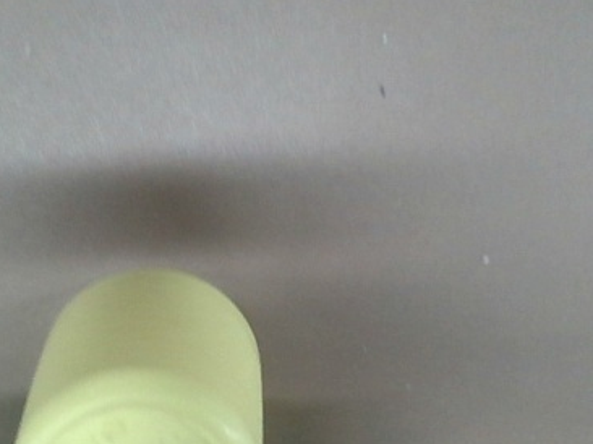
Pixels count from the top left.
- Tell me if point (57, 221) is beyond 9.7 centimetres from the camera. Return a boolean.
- True
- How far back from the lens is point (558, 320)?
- Roughly 23.7 centimetres
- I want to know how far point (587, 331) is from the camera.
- Roughly 23.9 centimetres
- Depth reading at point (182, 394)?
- Roughly 13.0 centimetres
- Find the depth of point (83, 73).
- Roughly 19.9 centimetres
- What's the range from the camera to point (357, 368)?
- Roughly 22.4 centimetres
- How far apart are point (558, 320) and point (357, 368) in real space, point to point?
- Roughly 7.6 centimetres
